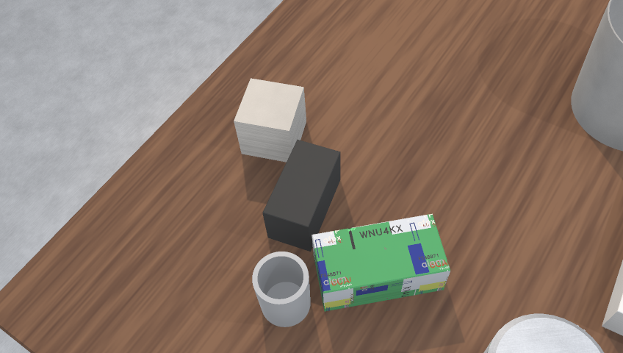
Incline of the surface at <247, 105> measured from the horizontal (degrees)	0°
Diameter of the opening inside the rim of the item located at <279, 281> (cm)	3.5 centimetres
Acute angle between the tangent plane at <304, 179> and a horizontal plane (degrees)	0°
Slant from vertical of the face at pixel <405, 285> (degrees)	0°
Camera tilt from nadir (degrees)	33°
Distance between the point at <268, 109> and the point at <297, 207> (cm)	10.2 centimetres
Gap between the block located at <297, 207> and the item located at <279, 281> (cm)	2.9 centimetres
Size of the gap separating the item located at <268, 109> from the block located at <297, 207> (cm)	0.8 centimetres
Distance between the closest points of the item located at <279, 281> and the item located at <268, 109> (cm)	11.7 centimetres
